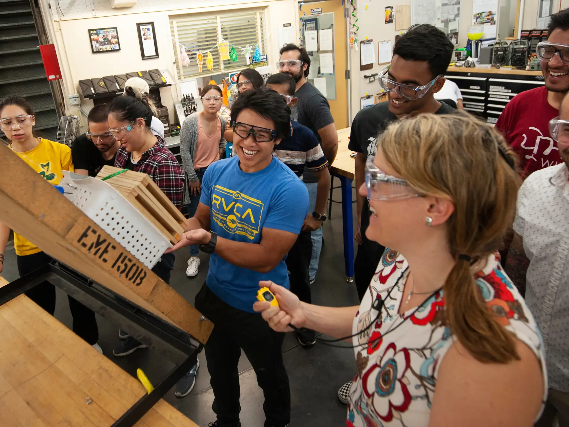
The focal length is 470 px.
Looking at this picture, how long is the man with beard at (319, 126)? (Unit: metres) Return JSON. Answer: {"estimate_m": 1.40}
I'd like the distance from the camera to the woman in yellow t-shirt at (27, 251). (Unit: metres) Return JSON. Answer: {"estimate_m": 2.34}
